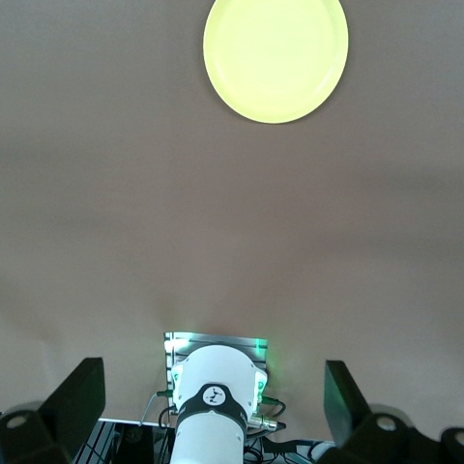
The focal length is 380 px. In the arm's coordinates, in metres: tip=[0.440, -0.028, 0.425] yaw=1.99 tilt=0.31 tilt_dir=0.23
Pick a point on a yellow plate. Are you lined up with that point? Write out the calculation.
Yellow plate: pixel (275, 53)
Spot straight below the gripper: (249, 156)
Gap right in the image ≈ 0.035 m
Gap up in the image ≈ 0.138 m
Image right, in the arm's axes = (cos(yaw), sin(yaw)) = (cos(1.99), sin(1.99)) = (-0.407, 0.913)
Image up, in the arm's axes = (-sin(yaw), cos(yaw)) = (-0.913, -0.407)
Move = gap right × image right + gap up × image up = 0.035 × (-0.407, 0.913) + 0.138 × (-0.913, -0.407) = (-0.140, -0.024) m
Goal = tip + move = (0.440, -0.028) + (-0.140, -0.024) = (0.300, -0.052) m
Distance to move = √((-0.140)² + (-0.024)²) = 0.142 m
Lined up (within 0.02 m)? 0.142 ≥ 0.02, so no
